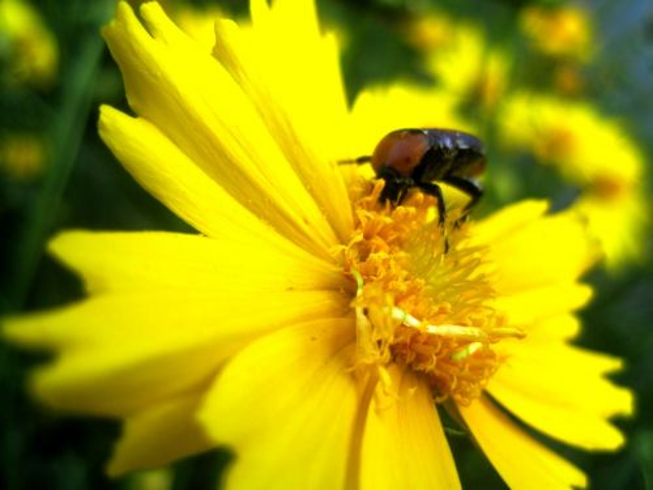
the surface at (342,421) camera range ... 8 cm
depth to the flower petal at (191,263) ... 8 cm
the beetle range from camera ... 10 cm
